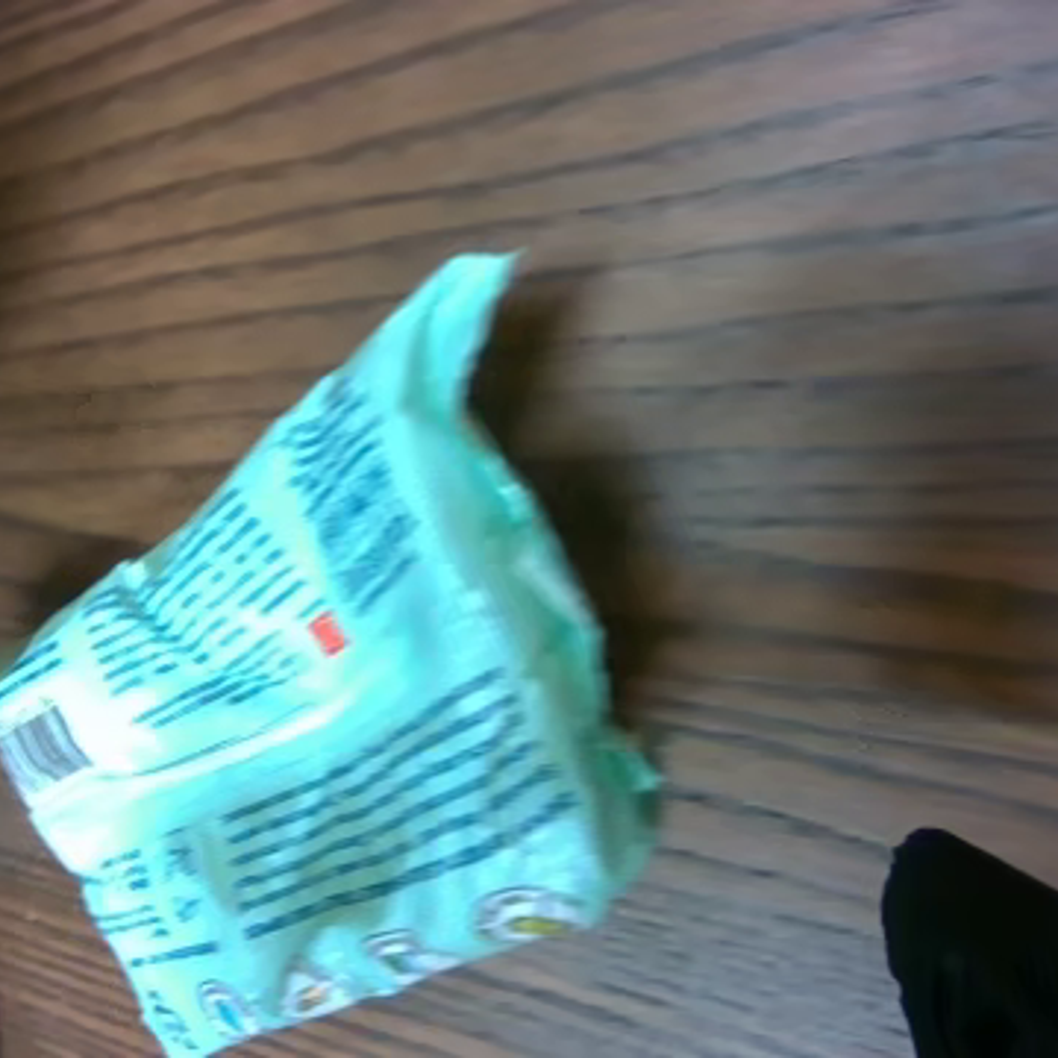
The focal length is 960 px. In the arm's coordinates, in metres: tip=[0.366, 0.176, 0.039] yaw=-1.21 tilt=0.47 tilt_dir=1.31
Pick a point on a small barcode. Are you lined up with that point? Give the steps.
Small barcode: pixel (42, 753)
Going straight down, the gripper lands at: (474, 816)
Error right in the picture ≈ -0.075 m
Error up in the picture ≈ -0.009 m, after correcting for the viewing angle (in raw pixels, the point is above the landing spot)
Picture right, in the arm's axes = (cos(yaw), sin(yaw)) = (cos(-1.21), sin(-1.21)) = (0.353, -0.936)
Picture up, in the arm's axes = (-sin(yaw), cos(yaw)) = (0.936, 0.353)
Move = error right * picture right + error up * picture up = -0.075 * (0.353, -0.936) + (-0.009) * (0.936, 0.353) = (-0.035, 0.067) m
New position = tip + move = (0.366, 0.176) + (-0.035, 0.067) = (0.331, 0.243) m
Length of the move = sqrt((-0.035)^2 + 0.067^2) = 0.076 m
Lined up (within 0.02 m)? 0.076 >= 0.02, so no
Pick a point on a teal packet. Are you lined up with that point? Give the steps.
Teal packet: pixel (330, 777)
Going straight down, the gripper lands at: (474, 816)
Error right in the picture ≈ -0.022 m
Error up in the picture ≈ -0.002 m
Picture right, in the arm's axes = (cos(yaw), sin(yaw)) = (cos(-1.21), sin(-1.21)) = (0.353, -0.936)
Picture up, in the arm's axes = (-sin(yaw), cos(yaw)) = (0.936, 0.353)
Move = error right * picture right + error up * picture up = -0.022 * (0.353, -0.936) + (-0.002) * (0.936, 0.353) = (-0.010, 0.020) m
New position = tip + move = (0.366, 0.176) + (-0.010, 0.020) = (0.356, 0.196) m
Length of the move = sqrt((-0.010)^2 + 0.020^2) = 0.022 m
Lined up (within 0.02 m)? 0.022 >= 0.02, so no
